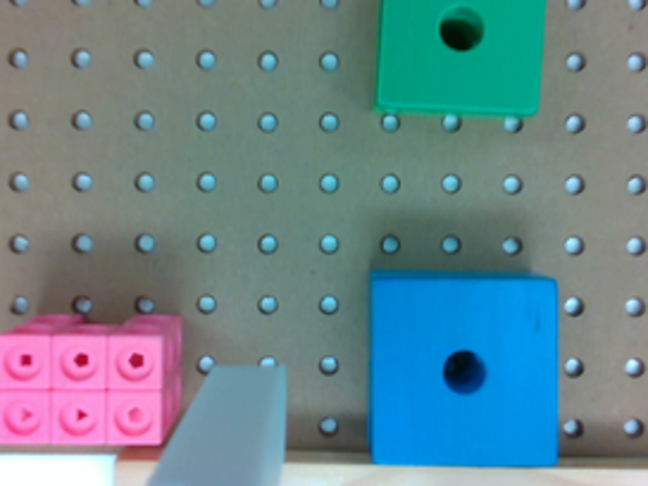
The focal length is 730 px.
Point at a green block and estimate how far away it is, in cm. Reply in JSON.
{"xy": [460, 41], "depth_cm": 29.5}
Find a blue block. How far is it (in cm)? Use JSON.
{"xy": [463, 346], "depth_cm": 27.2}
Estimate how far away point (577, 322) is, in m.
0.304
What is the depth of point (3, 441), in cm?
26.4
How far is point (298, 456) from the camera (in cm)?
29.5
